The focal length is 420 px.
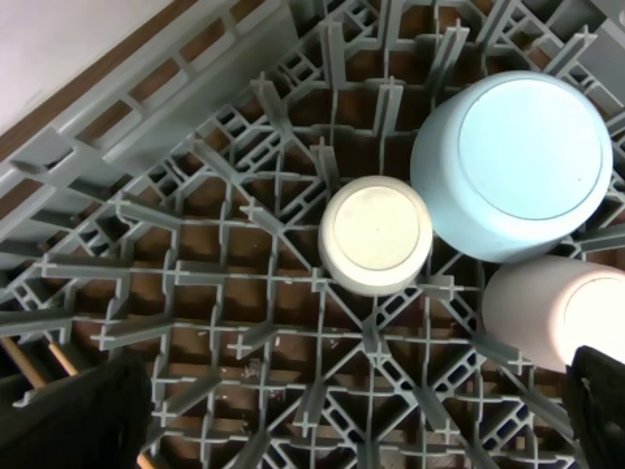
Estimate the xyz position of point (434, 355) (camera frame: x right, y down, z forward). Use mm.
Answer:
(88, 87, 299)

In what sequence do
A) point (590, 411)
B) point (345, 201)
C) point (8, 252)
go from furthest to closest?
point (8, 252)
point (345, 201)
point (590, 411)

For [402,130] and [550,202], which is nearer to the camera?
[550,202]

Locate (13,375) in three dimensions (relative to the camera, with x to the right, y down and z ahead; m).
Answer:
(-0.211, 0.100, 0.319)

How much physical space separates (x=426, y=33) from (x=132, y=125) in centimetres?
23.1

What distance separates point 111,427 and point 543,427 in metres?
0.30

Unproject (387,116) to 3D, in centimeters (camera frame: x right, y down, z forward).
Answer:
(5.0, -7.8, 27.8)

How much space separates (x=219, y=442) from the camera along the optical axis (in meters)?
0.30

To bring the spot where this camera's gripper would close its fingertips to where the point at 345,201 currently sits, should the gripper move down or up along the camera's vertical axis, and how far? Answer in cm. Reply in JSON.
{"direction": "up", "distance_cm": 5.2}

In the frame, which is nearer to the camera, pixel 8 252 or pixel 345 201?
pixel 345 201

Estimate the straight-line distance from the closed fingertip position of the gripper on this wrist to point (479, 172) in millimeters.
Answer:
168

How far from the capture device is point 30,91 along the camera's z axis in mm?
346

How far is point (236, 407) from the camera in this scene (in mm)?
315

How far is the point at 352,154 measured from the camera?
1.052ft

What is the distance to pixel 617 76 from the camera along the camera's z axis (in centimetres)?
28.1

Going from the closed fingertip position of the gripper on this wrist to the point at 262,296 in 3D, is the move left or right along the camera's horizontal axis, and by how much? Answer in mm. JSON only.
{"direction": "left", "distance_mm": 45}

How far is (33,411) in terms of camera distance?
0.07m

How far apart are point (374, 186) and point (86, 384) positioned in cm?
16.5

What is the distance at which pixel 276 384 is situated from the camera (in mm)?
305

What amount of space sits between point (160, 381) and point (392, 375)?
165 millimetres

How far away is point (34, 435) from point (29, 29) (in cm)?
33.2

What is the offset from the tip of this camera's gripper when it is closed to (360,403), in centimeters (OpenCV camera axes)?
(2.6, 8.6, 20.6)

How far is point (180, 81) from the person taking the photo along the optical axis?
0.934ft

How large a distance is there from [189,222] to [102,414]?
251mm

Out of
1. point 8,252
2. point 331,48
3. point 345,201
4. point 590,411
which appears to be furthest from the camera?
point 8,252

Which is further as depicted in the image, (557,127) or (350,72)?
(350,72)

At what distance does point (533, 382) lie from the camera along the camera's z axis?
0.941 feet
